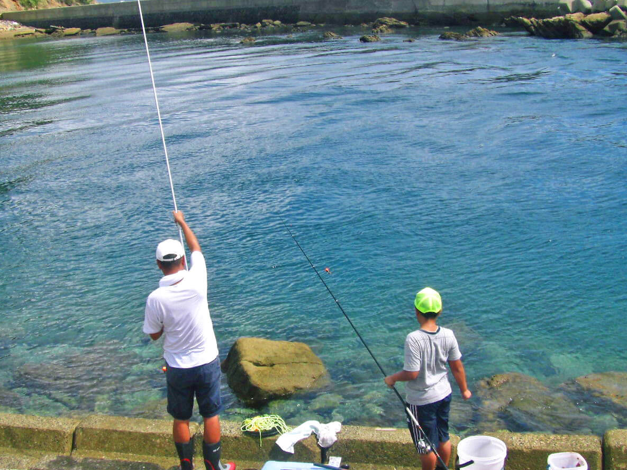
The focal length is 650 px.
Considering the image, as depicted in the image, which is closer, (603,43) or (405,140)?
(405,140)

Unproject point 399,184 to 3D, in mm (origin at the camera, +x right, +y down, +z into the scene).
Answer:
(1648, -960, 12493)

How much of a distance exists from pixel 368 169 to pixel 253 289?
5451mm

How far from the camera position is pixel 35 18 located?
68045mm

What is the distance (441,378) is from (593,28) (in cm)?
3153

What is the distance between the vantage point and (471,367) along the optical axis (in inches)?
268

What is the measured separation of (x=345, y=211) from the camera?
1141 cm

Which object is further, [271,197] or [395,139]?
[395,139]

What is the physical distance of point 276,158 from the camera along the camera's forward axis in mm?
14614

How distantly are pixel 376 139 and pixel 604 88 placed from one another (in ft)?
27.5

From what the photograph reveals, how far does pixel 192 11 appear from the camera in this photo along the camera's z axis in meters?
58.7

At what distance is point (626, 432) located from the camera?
4.42m

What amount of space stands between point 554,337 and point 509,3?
36237 mm

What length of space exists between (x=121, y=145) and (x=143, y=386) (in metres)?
10.9

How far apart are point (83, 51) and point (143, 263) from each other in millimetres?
38268

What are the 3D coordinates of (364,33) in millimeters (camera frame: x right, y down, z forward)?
(3287, -12974, 42070)

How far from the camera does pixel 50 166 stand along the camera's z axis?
49.1 feet

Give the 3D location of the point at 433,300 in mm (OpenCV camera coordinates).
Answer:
(775, 426, 4228)

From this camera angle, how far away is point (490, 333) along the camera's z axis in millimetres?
7491

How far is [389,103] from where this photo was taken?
19.6 meters

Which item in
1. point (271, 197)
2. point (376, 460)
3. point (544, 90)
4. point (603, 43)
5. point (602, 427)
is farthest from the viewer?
point (603, 43)

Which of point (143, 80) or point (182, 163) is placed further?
point (143, 80)

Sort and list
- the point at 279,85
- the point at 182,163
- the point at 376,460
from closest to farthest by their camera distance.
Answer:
the point at 376,460 < the point at 182,163 < the point at 279,85
